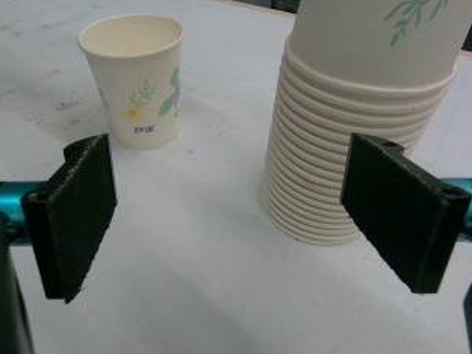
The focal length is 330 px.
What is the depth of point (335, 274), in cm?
17.7
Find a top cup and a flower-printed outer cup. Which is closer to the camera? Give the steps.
Top cup: at (375, 38), depth ~ 11.4 cm
Flower-printed outer cup: at (130, 43), depth ~ 25.1 cm
Compare the depths: 11.4 < 25.1
Closer to the camera: top cup
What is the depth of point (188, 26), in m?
0.441
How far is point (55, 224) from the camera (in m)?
0.070
